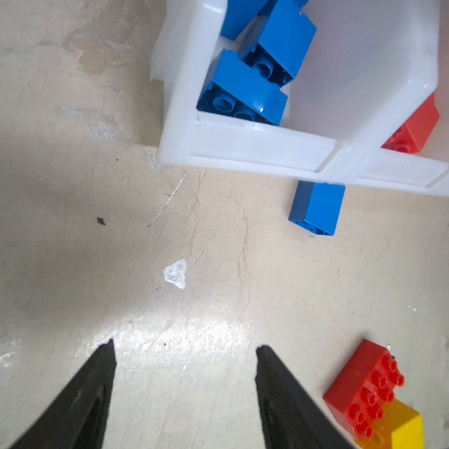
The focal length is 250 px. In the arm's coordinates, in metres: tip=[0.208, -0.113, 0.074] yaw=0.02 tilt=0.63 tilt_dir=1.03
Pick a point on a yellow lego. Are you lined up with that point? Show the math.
Yellow lego: pixel (399, 427)
Where the gripper would land if lowered straight down: (147, 313)
Error right in the image ≈ 0.188 m
Error up in the image ≈ -0.095 m
Image right, in the arm's axes = (cos(yaw), sin(yaw)) = (cos(0.02), sin(0.02)) = (1.000, 0.020)
Image up, in the arm's axes = (-sin(yaw), cos(yaw)) = (-0.020, 1.000)
Move = error right × image right + error up × image up = 0.188 × (1.000, 0.020) + (-0.095) × (-0.020, 1.000) = (0.190, -0.091) m
New position = tip + move = (0.208, -0.113) + (0.190, -0.091) = (0.398, -0.204) m
Distance to move = √(0.190² + (-0.091)²) = 0.211 m
Lined up (within 0.02 m)? 0.211 ≥ 0.02, so no
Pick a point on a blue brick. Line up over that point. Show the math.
Blue brick: pixel (319, 198)
Where the gripper would land if lowered straight down: (147, 313)
Error right in the image ≈ 0.125 m
Error up in the image ≈ 0.069 m
Image right, in the arm's axes = (cos(yaw), sin(yaw)) = (cos(0.02), sin(0.02)) = (1.000, 0.020)
Image up, in the arm's axes = (-sin(yaw), cos(yaw)) = (-0.020, 1.000)
Move = error right × image right + error up × image up = 0.125 × (1.000, 0.020) + 0.069 × (-0.020, 1.000) = (0.124, 0.072) m
New position = tip + move = (0.208, -0.113) + (0.124, 0.072) = (0.332, -0.041) m
Distance to move = √(0.124² + 0.072²) = 0.143 m
Lined up to begin with (within 0.02 m)? 0.143 ≥ 0.02, so no
